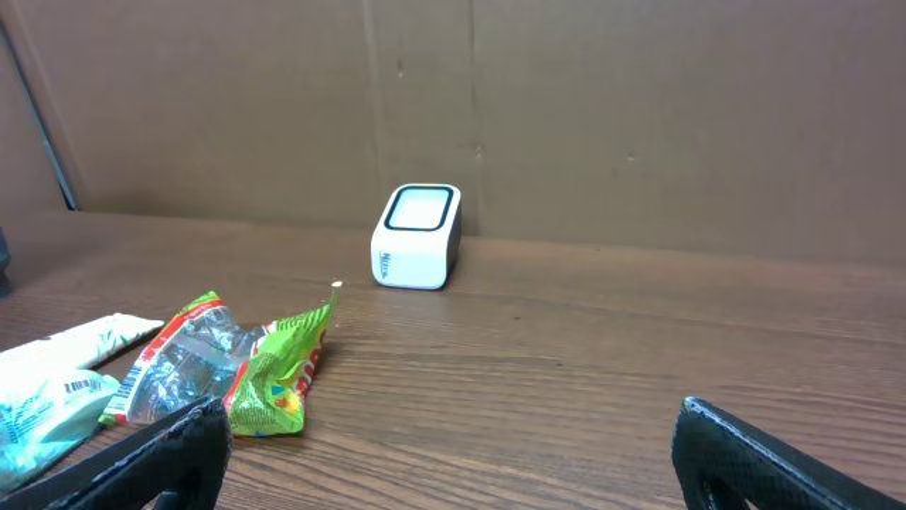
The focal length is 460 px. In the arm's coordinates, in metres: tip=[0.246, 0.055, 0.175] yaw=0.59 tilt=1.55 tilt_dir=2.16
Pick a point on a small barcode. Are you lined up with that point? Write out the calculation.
Small barcode: at (87, 383)
Spot straight below the gripper: below the picture
Gap right in the picture ≈ -0.286 m
Gap up in the picture ≈ 0.198 m
Picture right, in the arm's axes = (cos(yaw), sin(yaw)) = (cos(0.59), sin(0.59)) = (0.831, 0.556)
Picture up, in the arm's axes = (-sin(yaw), cos(yaw)) = (-0.556, 0.831)
Move = gap right × picture right + gap up × picture up = -0.286 × (0.831, 0.556) + 0.198 × (-0.556, 0.831) = (-0.348, 0.006) m
New position = tip + move = (0.246, 0.055) + (-0.348, 0.006) = (-0.102, 0.061) m
Length of the move = √((-0.348)² + 0.006²) = 0.348 m
Lined up (within 0.02 m)? 0.348 ≥ 0.02, so no
